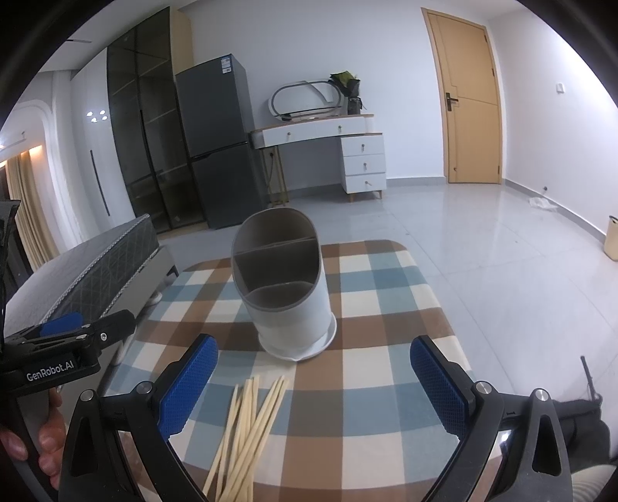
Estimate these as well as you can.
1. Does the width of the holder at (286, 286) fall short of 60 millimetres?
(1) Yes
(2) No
(2)
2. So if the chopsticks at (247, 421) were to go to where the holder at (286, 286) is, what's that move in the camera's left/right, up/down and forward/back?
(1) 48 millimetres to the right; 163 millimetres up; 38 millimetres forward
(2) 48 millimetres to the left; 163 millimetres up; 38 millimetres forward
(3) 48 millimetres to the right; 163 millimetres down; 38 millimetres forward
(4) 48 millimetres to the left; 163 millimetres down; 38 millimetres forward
(1)
